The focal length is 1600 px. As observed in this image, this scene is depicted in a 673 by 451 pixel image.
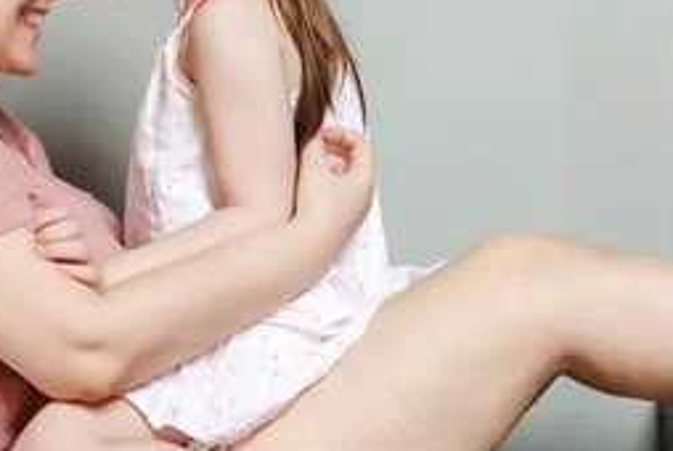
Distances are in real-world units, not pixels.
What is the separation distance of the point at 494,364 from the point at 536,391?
0.23ft

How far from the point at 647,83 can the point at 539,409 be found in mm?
401

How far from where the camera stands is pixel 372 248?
5.05 ft

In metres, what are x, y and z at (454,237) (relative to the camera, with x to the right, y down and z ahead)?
(0.14, 0.01, 1.83)

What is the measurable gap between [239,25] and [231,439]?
1.24ft

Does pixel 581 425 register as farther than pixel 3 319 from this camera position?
Yes

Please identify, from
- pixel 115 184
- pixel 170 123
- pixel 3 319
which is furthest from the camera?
pixel 115 184

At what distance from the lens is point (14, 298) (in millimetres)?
1234

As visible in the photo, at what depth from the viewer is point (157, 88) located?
1.54 m

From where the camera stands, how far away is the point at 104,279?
1319mm

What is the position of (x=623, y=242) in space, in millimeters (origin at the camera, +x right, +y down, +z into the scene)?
(333, 20, 1846)

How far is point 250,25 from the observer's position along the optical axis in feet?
4.74

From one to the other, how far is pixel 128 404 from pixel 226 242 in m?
0.16

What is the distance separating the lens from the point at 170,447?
126cm

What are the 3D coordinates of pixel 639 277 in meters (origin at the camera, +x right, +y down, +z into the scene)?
(0.26, 0.04, 1.38)

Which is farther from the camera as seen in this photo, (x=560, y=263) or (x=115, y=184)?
(x=115, y=184)

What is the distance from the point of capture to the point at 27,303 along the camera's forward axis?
48.5 inches

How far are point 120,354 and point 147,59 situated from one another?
2.13 ft

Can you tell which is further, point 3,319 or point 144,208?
point 144,208

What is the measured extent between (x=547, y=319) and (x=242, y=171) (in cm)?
29

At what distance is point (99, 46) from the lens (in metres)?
1.83

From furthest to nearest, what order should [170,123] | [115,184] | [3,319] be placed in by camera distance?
[115,184] → [170,123] → [3,319]

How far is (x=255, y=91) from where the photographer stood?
4.65ft
